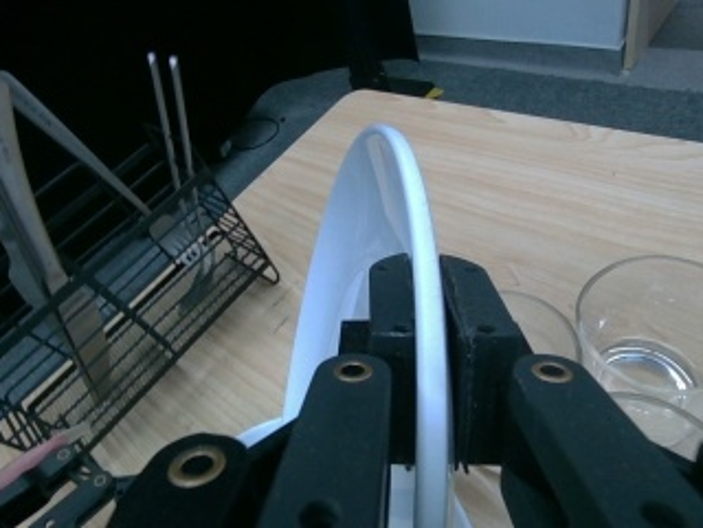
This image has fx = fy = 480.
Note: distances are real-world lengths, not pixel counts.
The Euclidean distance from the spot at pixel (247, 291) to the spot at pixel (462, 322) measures 14.3in.
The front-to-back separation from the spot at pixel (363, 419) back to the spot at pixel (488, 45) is 60.3in.
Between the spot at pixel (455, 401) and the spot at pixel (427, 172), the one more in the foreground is the spot at pixel (455, 401).
